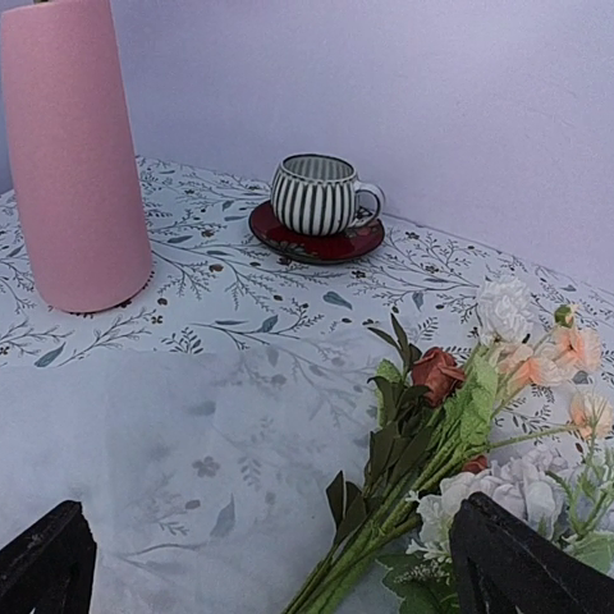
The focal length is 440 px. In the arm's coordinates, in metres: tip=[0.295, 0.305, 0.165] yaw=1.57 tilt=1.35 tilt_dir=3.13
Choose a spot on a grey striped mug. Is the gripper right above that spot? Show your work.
Grey striped mug: at (314, 188)
Where the gripper would land: below the picture
Offset right in the picture: about 0.053 m
Offset up in the picture: about 0.382 m
Picture right, in the arm's axes = (cos(yaw), sin(yaw)) = (cos(1.57), sin(1.57)) = (0.001, 1.000)
Picture up, in the arm's axes = (-sin(yaw), cos(yaw)) = (-1.000, 0.001)
Move = offset right * picture right + offset up * picture up = 0.053 * (0.001, 1.000) + 0.382 * (-1.000, 0.001) = (-0.382, 0.053) m
Goal = tip + move = (0.295, 0.305) + (-0.382, 0.053) = (-0.087, 0.358) m
Length of the move = sqrt((-0.382)^2 + 0.053^2) = 0.386 m
Lined up (within 0.02 m)? 0.386 >= 0.02, so no
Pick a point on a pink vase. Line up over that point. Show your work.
Pink vase: at (76, 179)
Where the gripper would land: below the picture
Offset right in the picture: about -0.146 m
Offset up in the picture: about 0.261 m
Picture right, in the arm's axes = (cos(yaw), sin(yaw)) = (cos(1.57), sin(1.57)) = (0.001, 1.000)
Picture up, in the arm's axes = (-sin(yaw), cos(yaw)) = (-1.000, 0.001)
Move = offset right * picture right + offset up * picture up = -0.146 * (0.001, 1.000) + 0.261 * (-1.000, 0.001) = (-0.261, -0.146) m
Goal = tip + move = (0.295, 0.305) + (-0.261, -0.146) = (0.034, 0.159) m
Length of the move = sqrt((-0.261)^2 + (-0.146)^2) = 0.299 m
Already lined up (within 0.02 m)? 0.299 >= 0.02, so no
